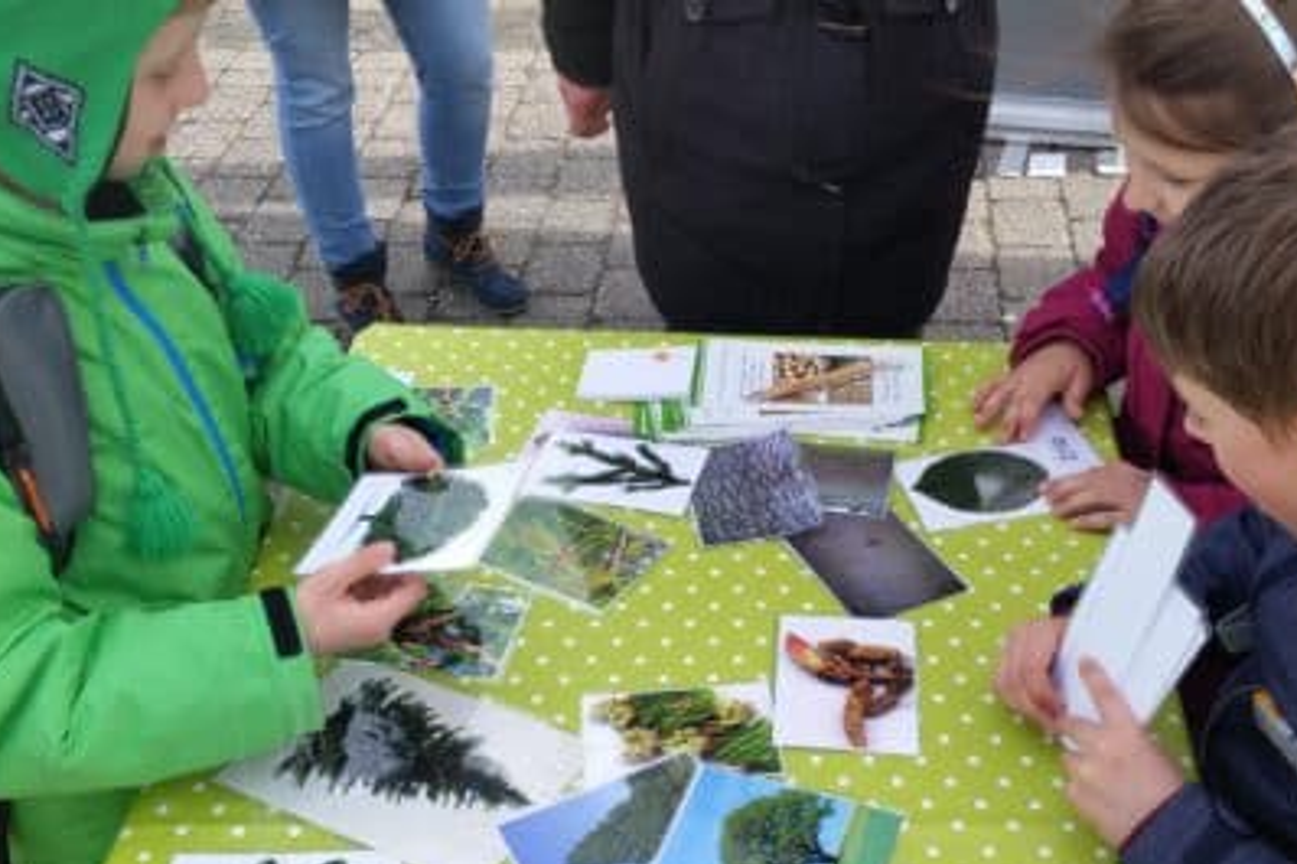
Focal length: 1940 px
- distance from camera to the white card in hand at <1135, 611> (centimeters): 109
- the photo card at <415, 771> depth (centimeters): 112
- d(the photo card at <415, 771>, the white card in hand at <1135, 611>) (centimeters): 42
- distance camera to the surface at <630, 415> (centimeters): 144
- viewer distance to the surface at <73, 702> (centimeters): 104
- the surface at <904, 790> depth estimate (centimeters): 111
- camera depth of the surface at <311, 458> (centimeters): 134
